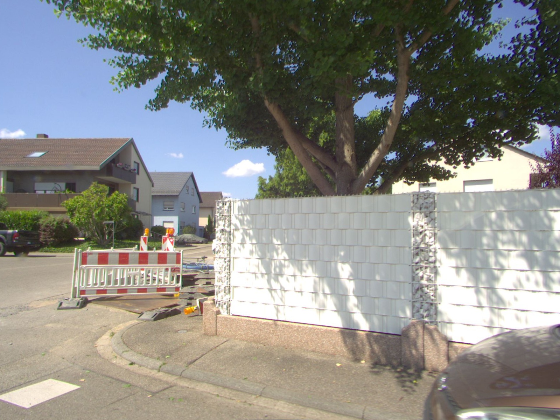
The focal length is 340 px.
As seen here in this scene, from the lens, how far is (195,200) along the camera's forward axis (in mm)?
57788

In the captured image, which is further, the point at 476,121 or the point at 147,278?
the point at 147,278

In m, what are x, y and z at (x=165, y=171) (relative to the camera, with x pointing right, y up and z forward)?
(-18.46, 5.93, 55.46)

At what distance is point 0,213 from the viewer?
24.4m

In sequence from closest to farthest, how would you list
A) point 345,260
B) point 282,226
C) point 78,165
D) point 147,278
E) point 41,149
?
point 345,260
point 282,226
point 147,278
point 78,165
point 41,149

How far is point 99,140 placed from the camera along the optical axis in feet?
116

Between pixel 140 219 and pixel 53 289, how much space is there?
1085 inches

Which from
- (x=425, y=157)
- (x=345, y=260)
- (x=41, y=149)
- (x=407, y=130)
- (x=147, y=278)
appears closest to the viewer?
(x=345, y=260)

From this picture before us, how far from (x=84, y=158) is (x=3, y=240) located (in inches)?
513

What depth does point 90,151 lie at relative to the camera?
108ft

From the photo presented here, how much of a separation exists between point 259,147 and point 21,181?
32925 millimetres

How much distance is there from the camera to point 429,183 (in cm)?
729

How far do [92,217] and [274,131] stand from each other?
2613cm

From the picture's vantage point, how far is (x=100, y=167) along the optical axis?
98.3ft

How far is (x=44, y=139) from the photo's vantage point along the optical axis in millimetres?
35915

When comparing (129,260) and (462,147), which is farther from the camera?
(129,260)

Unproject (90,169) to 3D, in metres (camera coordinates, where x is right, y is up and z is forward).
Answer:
(-17.23, 3.52, 31.40)

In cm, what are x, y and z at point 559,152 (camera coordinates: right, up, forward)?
(1030, 205, 1266)

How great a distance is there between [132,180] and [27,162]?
341 inches

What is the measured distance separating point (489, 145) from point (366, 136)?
11.0ft

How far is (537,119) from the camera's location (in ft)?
17.7

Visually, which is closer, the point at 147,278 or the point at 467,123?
the point at 467,123

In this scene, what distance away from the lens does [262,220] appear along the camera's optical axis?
16.0ft
